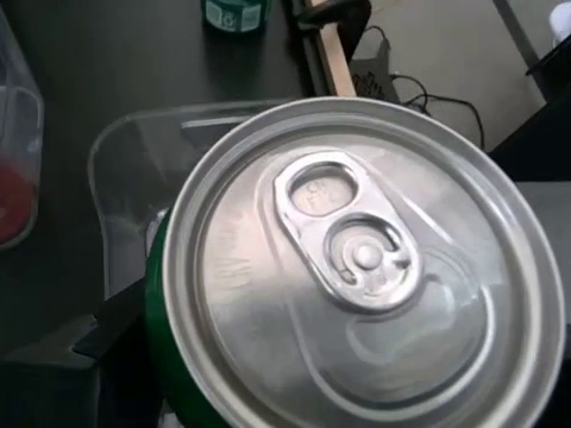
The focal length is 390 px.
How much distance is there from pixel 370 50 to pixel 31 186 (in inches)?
55.89

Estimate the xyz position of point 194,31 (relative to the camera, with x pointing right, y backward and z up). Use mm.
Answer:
(-89, -367, 177)

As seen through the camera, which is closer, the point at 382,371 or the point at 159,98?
the point at 382,371

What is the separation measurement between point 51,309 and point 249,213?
0.258m

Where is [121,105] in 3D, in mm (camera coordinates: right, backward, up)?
(-142, -324, 95)

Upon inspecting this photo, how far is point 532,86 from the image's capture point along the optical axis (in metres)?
1.605

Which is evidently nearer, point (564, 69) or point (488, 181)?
point (488, 181)

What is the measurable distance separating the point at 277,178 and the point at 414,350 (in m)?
0.032

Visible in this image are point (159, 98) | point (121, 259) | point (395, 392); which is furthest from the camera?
point (159, 98)

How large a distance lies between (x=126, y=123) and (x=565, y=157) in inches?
53.36

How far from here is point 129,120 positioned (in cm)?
19.5

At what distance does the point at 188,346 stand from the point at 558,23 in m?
2.178

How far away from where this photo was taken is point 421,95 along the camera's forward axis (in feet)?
4.842

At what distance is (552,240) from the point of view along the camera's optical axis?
1348 mm

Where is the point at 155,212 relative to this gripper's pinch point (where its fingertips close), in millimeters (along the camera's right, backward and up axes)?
(-103, -184, 20)

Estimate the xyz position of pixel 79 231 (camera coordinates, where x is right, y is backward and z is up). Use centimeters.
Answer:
(-15.6, -27.9, -1.3)

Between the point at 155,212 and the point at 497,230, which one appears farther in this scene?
the point at 155,212

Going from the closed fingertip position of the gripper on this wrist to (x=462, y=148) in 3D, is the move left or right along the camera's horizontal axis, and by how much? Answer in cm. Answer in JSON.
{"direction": "right", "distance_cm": 2.8}

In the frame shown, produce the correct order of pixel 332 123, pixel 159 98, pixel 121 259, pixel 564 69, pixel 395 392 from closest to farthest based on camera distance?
pixel 395 392 < pixel 332 123 < pixel 121 259 < pixel 159 98 < pixel 564 69

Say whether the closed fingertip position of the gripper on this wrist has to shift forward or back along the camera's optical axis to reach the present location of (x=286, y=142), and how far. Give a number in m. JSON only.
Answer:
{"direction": "back", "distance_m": 0.038}

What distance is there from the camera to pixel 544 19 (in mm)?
1764

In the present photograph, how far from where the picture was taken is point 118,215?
28.7 centimetres

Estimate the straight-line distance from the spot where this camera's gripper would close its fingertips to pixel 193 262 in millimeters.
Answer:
52

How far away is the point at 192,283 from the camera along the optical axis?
0.060 m

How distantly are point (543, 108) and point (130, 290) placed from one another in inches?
45.70

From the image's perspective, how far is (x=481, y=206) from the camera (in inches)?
2.55

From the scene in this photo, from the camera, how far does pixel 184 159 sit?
0.785 feet
